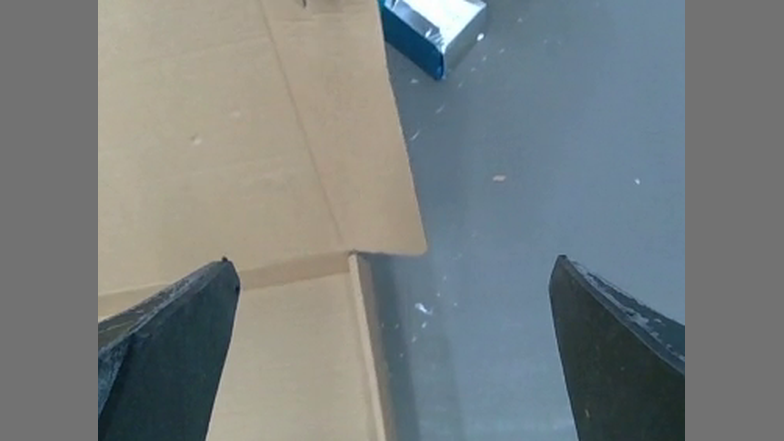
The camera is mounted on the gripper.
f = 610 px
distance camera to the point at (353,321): 16.6 inches
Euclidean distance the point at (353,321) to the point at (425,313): 1.9 inches
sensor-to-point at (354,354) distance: 16.4 inches
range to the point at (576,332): 5.1 inches
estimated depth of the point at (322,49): 10.4 inches
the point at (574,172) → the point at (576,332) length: 12.2 inches
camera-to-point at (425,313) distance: 16.5 inches
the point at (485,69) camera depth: 17.4 inches
